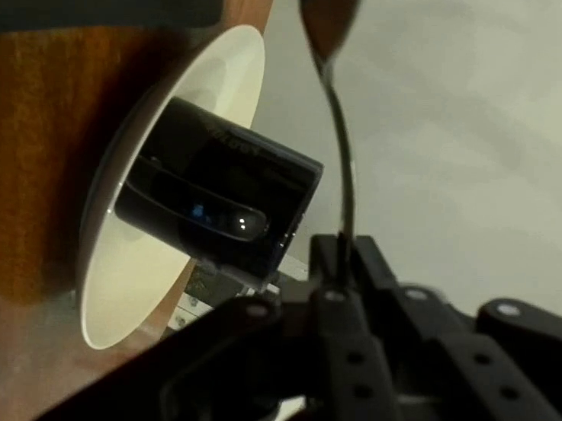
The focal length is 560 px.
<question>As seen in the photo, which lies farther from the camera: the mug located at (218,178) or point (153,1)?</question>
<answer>the mug located at (218,178)</answer>
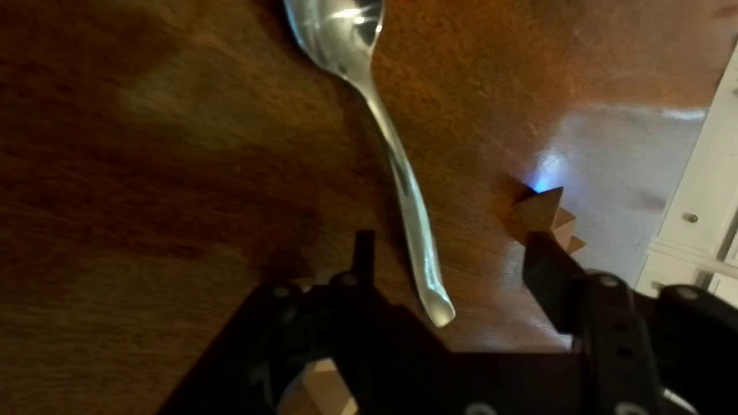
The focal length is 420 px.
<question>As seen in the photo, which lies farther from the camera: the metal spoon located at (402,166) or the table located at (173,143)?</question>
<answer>the metal spoon</answer>
